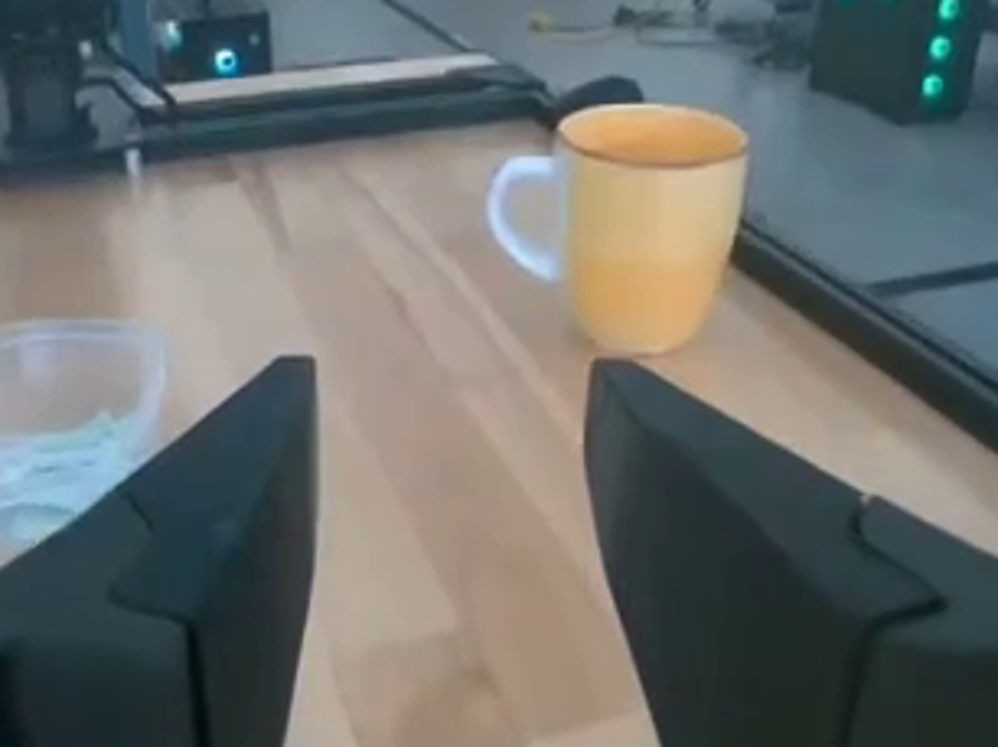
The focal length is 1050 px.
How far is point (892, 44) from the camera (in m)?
3.85
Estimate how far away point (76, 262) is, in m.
0.64
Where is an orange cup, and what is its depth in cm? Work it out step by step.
Position in the image: (657, 223)
Edge pixels: (489, 219), (733, 237)
Apparent span = sqrt((733 - 489)**2 + (237 - 219)**2) = 245 px
True span ~ 11.9 cm
Distance from the camera = focal length * true span / apparent span = 1050 * 11.9 / 245 = 51.0 cm
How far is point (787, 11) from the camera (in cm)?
455.6
